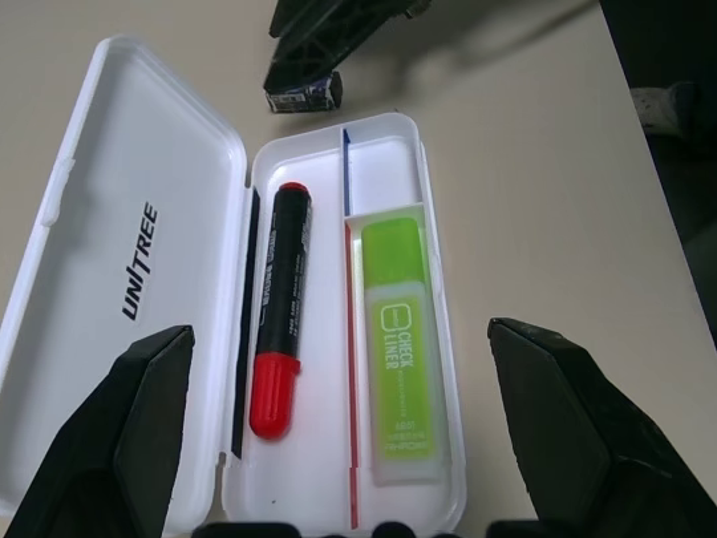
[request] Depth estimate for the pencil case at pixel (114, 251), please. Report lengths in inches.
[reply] approx. 7.5 inches
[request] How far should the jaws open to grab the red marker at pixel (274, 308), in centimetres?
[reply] approx. 1.6 centimetres
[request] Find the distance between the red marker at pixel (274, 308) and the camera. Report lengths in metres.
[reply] approx. 0.217 metres
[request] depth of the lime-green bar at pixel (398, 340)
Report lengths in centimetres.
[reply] approx. 19.6 centimetres
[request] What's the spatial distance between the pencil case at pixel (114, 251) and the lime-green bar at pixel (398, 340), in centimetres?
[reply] approx. 11.0 centimetres
